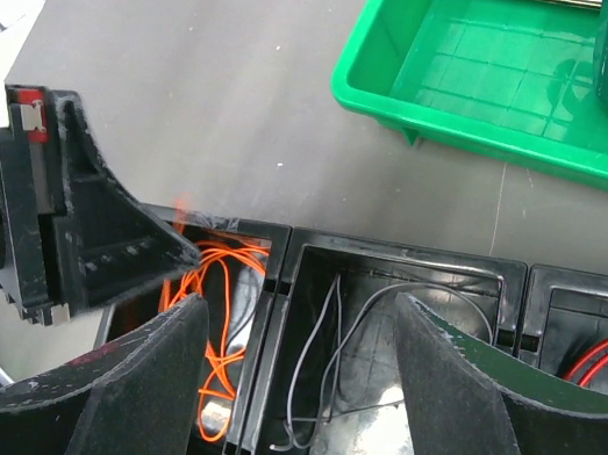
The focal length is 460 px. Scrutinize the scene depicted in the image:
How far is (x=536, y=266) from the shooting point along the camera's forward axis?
20.0 cm

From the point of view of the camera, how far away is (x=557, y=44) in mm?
295

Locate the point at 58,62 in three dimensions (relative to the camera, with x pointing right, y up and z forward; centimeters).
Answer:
(-27.3, 18.4, 51.2)

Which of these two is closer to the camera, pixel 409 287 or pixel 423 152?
pixel 409 287

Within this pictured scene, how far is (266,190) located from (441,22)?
17.8cm

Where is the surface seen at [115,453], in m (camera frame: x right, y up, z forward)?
(-0.032, -0.038, 0.076)

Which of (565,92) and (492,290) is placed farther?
(565,92)

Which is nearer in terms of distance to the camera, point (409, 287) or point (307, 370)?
point (307, 370)

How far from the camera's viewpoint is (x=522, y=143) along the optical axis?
0.231m

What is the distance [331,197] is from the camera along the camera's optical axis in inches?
13.22

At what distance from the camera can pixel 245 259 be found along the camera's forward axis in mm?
320

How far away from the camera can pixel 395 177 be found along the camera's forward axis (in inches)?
12.60

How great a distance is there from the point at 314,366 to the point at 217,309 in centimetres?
10.3

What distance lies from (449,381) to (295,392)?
17.9 cm

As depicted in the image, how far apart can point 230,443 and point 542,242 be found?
8.44 inches

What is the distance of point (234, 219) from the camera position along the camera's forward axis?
0.271 meters

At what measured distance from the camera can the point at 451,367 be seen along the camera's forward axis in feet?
0.294

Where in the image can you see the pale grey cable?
(336, 353)
